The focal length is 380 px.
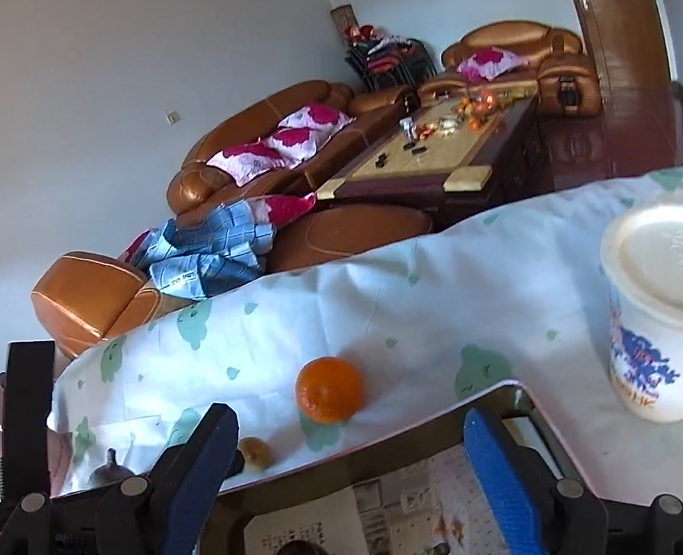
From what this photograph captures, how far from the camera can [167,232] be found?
53.38 inches

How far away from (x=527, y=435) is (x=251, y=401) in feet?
0.709

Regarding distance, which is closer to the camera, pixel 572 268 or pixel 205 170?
pixel 572 268

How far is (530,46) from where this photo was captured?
2.642m

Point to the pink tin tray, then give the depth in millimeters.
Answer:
(506,394), 183 millimeters

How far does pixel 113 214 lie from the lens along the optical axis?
2.252 meters

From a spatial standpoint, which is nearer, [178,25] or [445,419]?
[445,419]

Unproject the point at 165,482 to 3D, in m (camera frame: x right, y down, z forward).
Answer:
(-0.042, 0.047, 0.073)

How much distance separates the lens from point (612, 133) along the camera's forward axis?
2.216 m

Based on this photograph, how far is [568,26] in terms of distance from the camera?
8.524 feet

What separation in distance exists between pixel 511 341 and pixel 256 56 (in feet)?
11.833

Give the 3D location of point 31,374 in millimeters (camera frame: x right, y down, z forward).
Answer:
(-157, 45, 140)

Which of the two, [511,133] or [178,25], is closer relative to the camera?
[511,133]

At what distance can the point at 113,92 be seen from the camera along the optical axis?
7.013ft

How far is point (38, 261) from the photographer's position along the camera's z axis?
184.6 cm

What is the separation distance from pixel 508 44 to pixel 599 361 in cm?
365.2

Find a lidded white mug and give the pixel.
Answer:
(680, 316)

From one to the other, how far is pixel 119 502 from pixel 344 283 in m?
0.244

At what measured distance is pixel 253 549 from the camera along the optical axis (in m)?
0.194
